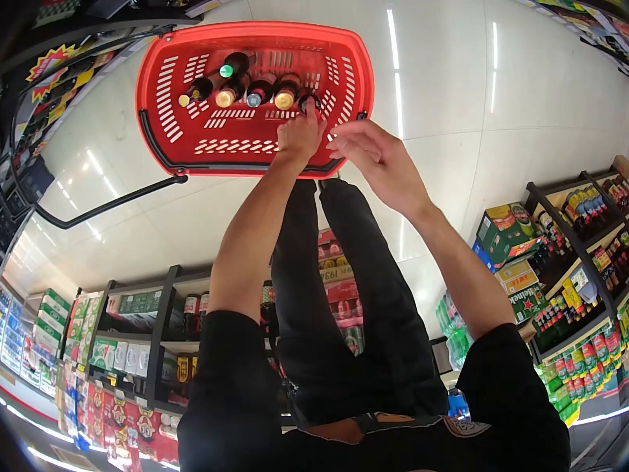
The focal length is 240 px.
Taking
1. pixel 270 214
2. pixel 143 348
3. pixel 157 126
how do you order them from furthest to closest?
pixel 143 348 > pixel 157 126 > pixel 270 214

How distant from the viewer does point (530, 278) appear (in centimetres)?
91.6

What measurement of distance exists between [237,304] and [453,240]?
0.878 feet

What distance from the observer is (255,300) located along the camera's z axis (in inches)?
11.11

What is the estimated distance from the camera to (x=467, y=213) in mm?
1092

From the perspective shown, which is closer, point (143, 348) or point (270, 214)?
point (270, 214)

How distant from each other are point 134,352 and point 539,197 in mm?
2283

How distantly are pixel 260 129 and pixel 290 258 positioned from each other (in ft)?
1.12

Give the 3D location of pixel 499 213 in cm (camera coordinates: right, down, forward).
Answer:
(100.5, -11.8, 103.5)

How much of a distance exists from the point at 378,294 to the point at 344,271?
0.42 m

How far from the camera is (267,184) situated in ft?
1.18

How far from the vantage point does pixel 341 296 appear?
2.875 ft

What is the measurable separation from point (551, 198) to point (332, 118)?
4.123 feet

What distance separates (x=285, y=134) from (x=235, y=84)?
0.643ft

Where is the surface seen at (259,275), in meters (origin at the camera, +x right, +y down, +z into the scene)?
(-0.070, 0.050, 0.301)

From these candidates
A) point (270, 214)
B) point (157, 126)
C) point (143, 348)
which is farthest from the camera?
point (143, 348)

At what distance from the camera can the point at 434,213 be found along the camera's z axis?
26.6cm

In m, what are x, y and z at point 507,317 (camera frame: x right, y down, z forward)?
(0.268, 0.118, 0.243)

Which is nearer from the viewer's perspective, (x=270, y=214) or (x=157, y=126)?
(x=270, y=214)

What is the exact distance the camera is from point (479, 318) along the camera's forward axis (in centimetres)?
26.3

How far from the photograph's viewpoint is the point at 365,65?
1.123ft

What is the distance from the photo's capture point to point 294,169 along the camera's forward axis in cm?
39.2
